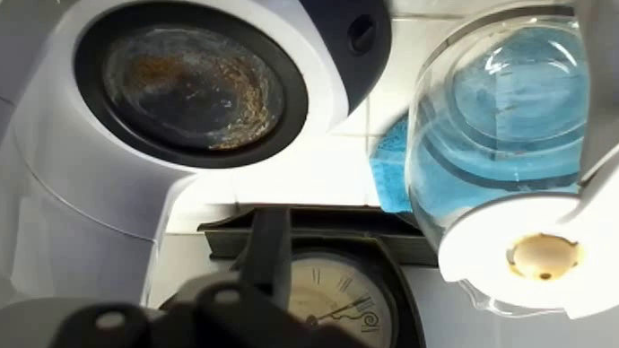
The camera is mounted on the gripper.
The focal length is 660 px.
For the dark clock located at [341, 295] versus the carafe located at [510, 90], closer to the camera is the carafe.
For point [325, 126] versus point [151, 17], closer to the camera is point [151, 17].
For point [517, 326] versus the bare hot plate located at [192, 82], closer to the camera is the bare hot plate located at [192, 82].
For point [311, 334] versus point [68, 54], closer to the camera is point [311, 334].
